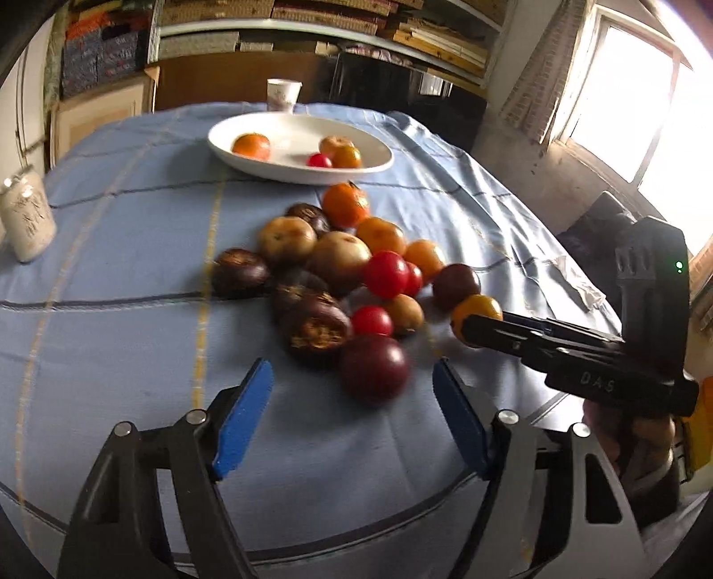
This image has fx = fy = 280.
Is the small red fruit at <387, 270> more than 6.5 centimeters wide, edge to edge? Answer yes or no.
no
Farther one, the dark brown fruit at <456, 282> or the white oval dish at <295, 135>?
the white oval dish
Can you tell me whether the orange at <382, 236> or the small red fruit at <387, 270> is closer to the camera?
the small red fruit
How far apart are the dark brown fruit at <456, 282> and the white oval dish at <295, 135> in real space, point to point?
362 millimeters
